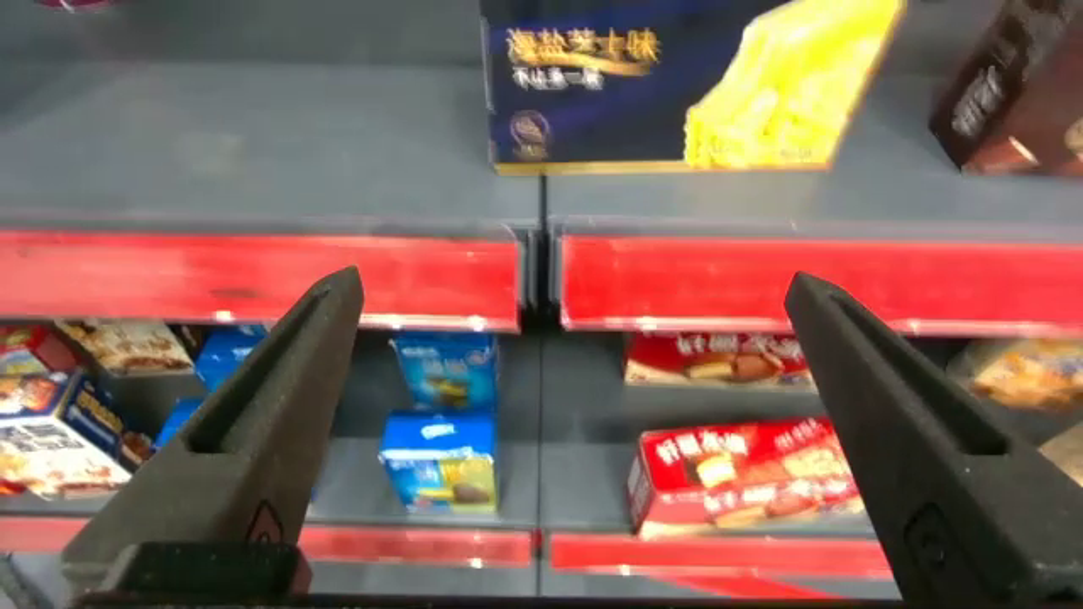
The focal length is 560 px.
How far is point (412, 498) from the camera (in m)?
0.565
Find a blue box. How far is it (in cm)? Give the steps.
Location: (437, 449)
Opposite edges: (383, 462), (493, 462)
Size in pixels = 493 - 383 = 110 px
Physical size ≈ 10.0 cm
Distance from the camera = focal length * physical size / size in pixels = 560 * 10.0 / 110 = 50.9 cm
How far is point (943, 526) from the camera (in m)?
0.078
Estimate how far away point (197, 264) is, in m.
0.251
